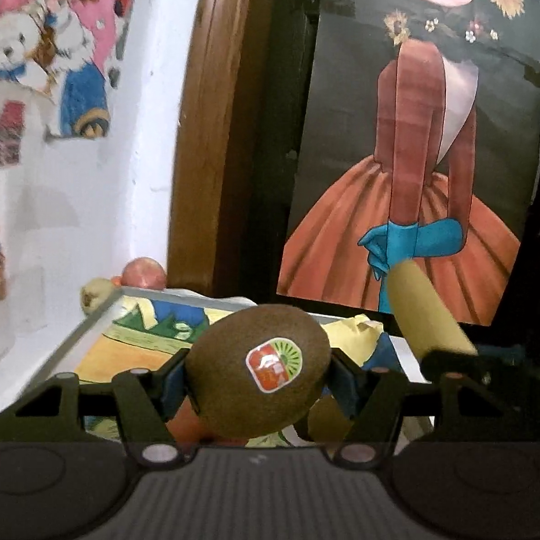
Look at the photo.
Scanning the image from left to right, is the orange dress near [396, 184] passed before the stickered kiwi near [257, 367]? -> no
From the camera's view, which side of the stickered kiwi near [257, 367] faces away from the orange dress near [396, 184], right or left, so a sideways reach there won't hit the orange dress near [396, 184]? -> left
